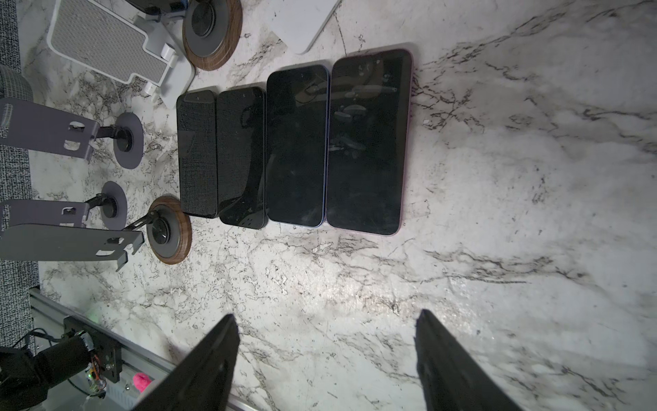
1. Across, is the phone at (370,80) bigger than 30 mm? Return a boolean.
true
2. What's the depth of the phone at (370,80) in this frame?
Its depth is about 197 mm.
